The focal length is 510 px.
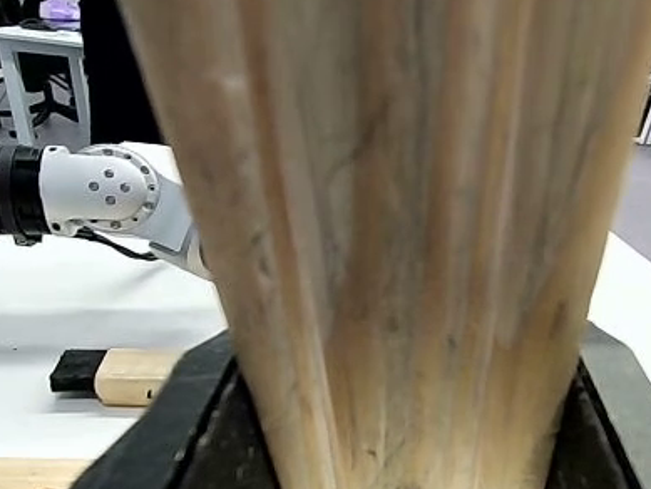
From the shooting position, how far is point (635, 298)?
49.4cm

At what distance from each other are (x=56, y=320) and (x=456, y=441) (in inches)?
16.69

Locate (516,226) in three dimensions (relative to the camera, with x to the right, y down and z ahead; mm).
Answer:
(20, -2, 52)

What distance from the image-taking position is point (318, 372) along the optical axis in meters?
0.063

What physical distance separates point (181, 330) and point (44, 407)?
4.18 inches

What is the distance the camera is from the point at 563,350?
5.7cm

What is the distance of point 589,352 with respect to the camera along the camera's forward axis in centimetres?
6.5

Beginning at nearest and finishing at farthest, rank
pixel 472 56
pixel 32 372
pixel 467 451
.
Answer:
pixel 472 56, pixel 467 451, pixel 32 372

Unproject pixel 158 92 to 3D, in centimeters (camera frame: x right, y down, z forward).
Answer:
(-1.6, -1.4, 5.3)

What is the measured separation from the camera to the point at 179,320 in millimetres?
428

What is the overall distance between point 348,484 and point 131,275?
461 millimetres

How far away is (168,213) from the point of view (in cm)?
37.9

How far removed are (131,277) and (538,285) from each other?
0.482 metres

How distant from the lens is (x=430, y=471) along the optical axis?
68 millimetres

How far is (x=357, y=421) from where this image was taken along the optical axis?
6.6 cm

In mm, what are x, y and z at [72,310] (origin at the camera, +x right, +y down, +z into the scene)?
(-200, 55, 437)

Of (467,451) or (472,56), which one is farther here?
(467,451)

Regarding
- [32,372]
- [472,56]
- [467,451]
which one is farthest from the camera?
[32,372]

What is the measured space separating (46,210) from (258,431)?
1.120 feet

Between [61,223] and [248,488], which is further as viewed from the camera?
[61,223]

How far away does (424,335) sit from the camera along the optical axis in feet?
0.192

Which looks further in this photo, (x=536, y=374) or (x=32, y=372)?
(x=32, y=372)
